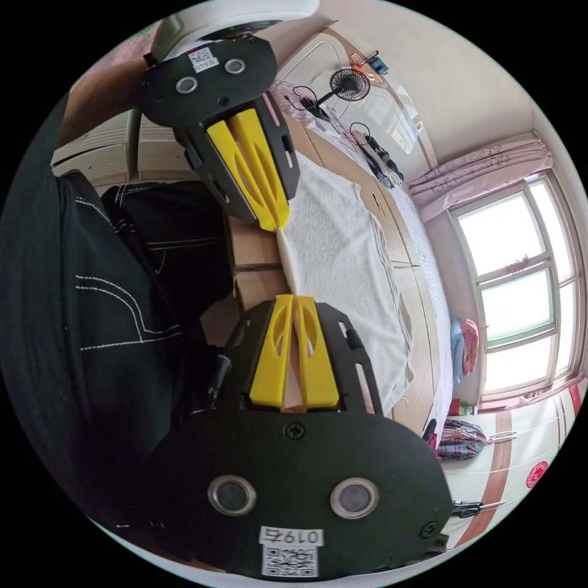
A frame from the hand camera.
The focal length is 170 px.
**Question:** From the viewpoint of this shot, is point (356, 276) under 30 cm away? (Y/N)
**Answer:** N

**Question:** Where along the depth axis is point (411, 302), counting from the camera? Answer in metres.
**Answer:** Looks like 0.736 m.

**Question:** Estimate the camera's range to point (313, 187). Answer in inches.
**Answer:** Maybe 14.9 in.

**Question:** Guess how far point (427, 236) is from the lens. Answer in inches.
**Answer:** 89.2 in from the camera.

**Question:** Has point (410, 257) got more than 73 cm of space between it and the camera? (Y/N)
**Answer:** Y

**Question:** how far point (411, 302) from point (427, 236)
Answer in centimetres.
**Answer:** It comes to 247.3 cm.

